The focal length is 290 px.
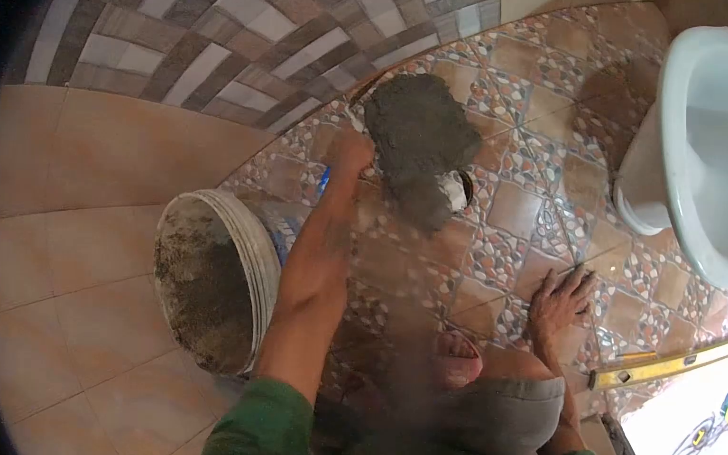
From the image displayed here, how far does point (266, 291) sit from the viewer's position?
1.194ft

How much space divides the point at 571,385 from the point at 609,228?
14.02 inches

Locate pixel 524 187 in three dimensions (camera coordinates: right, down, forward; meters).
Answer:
(0.299, -0.080, 0.489)

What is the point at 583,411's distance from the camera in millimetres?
435

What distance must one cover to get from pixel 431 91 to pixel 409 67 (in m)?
0.087

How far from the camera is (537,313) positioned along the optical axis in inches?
18.96

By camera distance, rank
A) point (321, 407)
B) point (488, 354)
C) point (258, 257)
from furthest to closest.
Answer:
point (321, 407) > point (488, 354) > point (258, 257)

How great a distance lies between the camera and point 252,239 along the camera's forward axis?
0.371 m

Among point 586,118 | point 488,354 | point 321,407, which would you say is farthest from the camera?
point 321,407

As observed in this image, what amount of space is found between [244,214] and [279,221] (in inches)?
3.60

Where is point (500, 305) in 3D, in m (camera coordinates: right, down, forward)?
(0.264, 0.151, 0.511)

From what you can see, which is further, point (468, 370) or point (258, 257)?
point (468, 370)

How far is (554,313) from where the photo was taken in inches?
18.34

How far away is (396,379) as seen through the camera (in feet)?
2.006

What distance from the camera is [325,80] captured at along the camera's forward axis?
55.3 cm

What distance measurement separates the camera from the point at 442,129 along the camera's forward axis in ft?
1.747

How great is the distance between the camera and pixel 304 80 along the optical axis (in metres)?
0.528

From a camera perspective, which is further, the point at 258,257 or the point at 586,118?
the point at 586,118

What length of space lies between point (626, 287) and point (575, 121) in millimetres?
355

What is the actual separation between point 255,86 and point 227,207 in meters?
0.264

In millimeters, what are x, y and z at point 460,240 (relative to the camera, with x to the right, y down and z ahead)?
(184, 24, 540)

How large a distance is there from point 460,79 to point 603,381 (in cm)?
73.6

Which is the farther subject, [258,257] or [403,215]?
[403,215]
